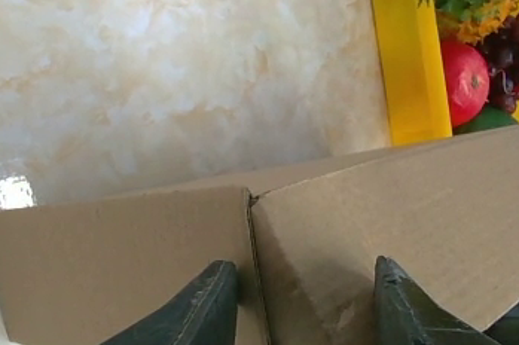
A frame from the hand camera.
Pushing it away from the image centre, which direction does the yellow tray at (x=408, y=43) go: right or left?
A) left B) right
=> B)
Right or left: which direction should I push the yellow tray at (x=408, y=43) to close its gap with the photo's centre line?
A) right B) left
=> B)
